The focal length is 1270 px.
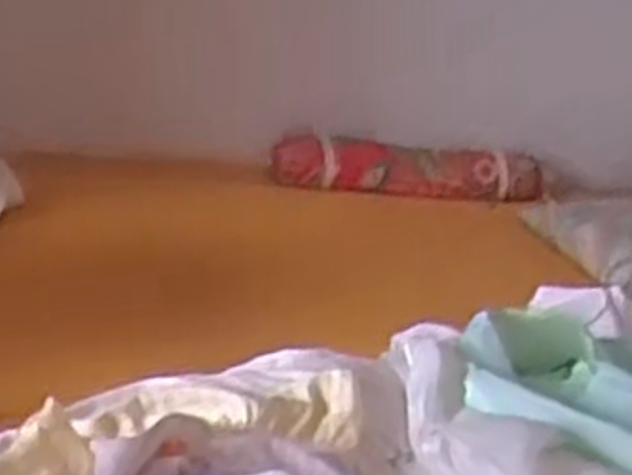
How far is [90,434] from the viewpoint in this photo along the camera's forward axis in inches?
37.79

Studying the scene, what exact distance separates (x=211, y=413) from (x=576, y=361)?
0.382 metres

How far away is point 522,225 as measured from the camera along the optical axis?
1.745 metres

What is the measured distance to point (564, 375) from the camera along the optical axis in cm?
125.1

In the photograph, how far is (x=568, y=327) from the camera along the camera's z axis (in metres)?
1.280

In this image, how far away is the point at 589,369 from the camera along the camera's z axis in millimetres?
1227

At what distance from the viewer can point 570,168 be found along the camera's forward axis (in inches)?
80.04

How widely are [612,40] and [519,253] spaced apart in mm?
444

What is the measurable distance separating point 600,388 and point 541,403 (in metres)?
0.132

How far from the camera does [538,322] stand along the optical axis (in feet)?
4.229

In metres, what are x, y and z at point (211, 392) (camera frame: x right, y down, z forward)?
(-0.089, 0.133, 1.102)

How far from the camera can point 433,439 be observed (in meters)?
1.078

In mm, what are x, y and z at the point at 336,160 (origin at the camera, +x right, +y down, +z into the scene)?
(30, -105, 1769)

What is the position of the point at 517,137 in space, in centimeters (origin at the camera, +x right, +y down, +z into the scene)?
(32.9, -16.2, 207.0)

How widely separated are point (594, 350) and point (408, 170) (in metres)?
0.580

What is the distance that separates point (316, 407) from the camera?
1127 mm
